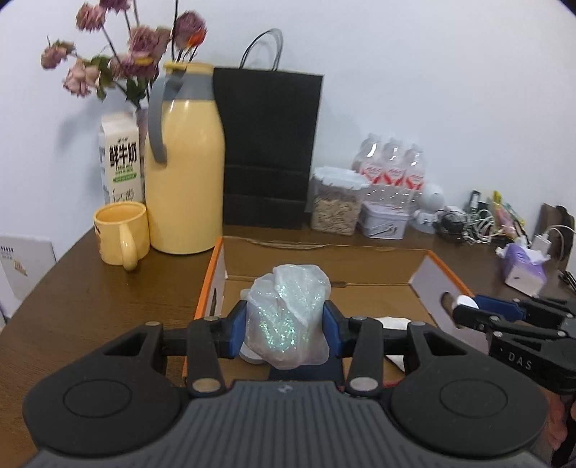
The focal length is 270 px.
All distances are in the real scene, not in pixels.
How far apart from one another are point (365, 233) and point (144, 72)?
0.561 m

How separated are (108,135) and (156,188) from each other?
16.4 cm

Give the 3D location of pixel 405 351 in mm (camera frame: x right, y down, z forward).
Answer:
(48, 45, 95)

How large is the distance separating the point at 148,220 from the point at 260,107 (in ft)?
0.966

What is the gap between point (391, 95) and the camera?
56.9 cm

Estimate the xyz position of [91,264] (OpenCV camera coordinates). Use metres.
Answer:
(-0.325, 0.040, 0.363)

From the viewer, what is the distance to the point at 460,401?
0.148 ft

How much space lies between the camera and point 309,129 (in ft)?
1.605

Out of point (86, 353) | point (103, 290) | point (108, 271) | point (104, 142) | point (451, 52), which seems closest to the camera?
point (86, 353)

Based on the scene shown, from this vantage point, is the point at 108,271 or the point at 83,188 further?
the point at 83,188

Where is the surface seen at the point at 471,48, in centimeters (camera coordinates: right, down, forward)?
(54.5, -56.7, 49.1)

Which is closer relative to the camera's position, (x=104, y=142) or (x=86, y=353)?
(x=86, y=353)

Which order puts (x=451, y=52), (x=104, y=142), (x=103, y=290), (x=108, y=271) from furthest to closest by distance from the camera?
(x=451, y=52), (x=104, y=142), (x=108, y=271), (x=103, y=290)

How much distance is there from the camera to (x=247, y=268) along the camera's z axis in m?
0.380

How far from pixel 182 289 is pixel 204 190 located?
15.9 centimetres

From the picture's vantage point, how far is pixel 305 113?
0.475 meters

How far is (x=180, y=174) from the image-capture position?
0.372 meters

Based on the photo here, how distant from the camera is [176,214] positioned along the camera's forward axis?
0.398 m

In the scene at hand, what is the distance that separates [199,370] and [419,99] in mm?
751

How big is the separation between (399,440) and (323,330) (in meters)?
0.089

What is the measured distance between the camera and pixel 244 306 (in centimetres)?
12.8

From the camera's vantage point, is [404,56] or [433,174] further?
[433,174]

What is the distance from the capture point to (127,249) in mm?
331
